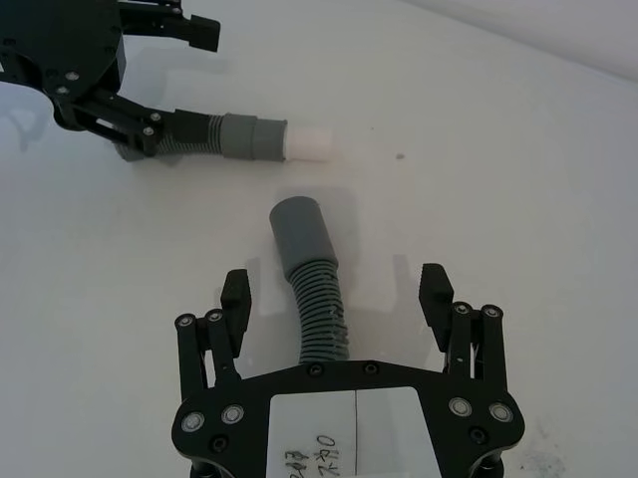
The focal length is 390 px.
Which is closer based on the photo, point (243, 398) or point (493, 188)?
point (243, 398)

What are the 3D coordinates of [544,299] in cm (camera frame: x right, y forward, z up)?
(11.1, 19.3, -3.0)

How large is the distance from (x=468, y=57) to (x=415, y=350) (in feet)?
0.692

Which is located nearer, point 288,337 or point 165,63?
point 288,337

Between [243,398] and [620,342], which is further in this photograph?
[620,342]

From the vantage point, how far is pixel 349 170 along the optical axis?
0.750ft

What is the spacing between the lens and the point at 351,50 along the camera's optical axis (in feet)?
0.913

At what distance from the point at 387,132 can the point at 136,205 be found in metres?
0.154

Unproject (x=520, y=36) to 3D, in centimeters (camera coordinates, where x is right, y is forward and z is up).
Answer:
(14.8, 28.8, 15.1)

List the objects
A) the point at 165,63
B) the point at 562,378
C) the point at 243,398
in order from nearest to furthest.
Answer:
1. the point at 243,398
2. the point at 562,378
3. the point at 165,63

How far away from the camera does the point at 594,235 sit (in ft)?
0.684

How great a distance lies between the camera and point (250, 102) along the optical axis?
0.836 ft

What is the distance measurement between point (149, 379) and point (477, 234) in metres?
0.178

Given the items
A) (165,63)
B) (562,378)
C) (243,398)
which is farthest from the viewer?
(165,63)

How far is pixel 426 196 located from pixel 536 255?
0.065 meters

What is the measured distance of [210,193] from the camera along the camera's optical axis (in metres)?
0.223

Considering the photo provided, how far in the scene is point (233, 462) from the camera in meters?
0.092

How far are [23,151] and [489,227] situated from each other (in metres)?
0.281

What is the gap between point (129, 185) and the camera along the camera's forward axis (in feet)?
0.744

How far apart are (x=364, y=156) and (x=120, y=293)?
0.503 feet

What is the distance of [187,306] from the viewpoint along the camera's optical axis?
0.636 feet

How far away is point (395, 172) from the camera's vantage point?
0.228m

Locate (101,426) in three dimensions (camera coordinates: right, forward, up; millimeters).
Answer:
(-96, 170, -83)
